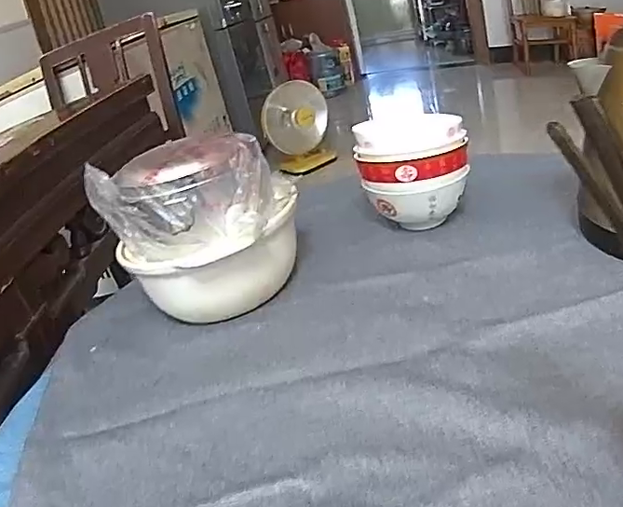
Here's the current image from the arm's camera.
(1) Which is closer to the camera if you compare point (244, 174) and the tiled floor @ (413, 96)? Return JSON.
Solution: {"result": "point (244, 174)"}
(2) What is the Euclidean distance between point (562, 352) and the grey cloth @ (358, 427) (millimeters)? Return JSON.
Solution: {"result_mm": 164}
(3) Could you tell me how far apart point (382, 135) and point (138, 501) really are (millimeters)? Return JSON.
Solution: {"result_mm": 412}
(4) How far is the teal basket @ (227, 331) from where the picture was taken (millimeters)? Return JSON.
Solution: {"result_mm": null}
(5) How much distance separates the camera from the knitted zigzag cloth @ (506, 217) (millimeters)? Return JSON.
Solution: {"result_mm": null}
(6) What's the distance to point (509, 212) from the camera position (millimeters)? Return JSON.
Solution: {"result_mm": 610}
